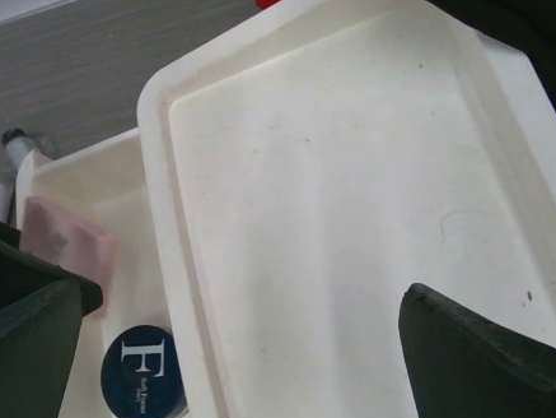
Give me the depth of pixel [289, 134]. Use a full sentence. The depth of pixel [289, 134] is 303 millimetres.
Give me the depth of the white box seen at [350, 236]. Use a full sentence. The depth of the white box seen at [350, 236] is 276 millimetres.
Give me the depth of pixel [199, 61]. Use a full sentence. The depth of pixel [199, 61] is 320 millimetres.
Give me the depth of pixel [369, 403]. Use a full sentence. The depth of pixel [369, 403] is 251 millimetres.
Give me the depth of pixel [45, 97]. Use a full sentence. The depth of pixel [45, 97] is 685 millimetres.
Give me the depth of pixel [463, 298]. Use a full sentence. The depth of pixel [463, 298] is 252 millimetres.
